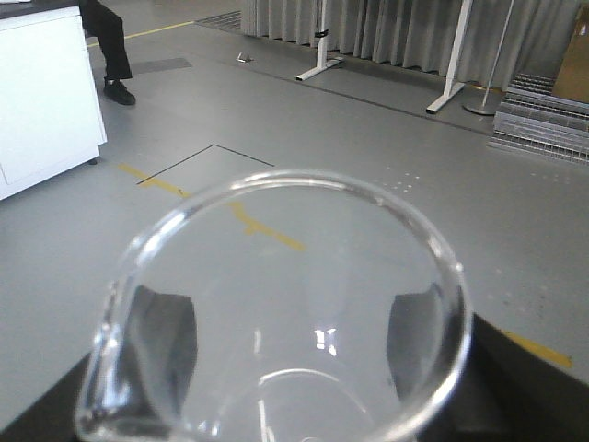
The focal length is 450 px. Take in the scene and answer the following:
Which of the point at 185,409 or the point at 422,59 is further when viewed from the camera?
the point at 422,59

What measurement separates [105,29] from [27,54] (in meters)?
0.927

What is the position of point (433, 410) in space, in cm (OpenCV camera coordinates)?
(2.7, 4.0, 8.9)

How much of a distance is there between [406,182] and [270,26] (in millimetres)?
2661

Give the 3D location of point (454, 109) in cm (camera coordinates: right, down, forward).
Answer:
(108.9, -66.7, 311.4)

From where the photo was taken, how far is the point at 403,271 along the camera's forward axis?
123 millimetres

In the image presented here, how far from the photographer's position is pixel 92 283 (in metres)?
1.627

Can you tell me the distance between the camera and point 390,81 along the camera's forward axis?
3.541 metres

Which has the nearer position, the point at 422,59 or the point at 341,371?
the point at 341,371

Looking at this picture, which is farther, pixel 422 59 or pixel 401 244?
pixel 422 59

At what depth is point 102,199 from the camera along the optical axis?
2.067 meters

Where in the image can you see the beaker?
(277, 369)

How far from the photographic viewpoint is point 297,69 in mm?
3692

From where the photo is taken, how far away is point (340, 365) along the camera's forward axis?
161mm

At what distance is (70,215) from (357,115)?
1810mm

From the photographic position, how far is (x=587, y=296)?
1.668 metres

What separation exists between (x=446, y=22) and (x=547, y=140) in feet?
4.226

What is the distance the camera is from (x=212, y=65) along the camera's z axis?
371.0 centimetres
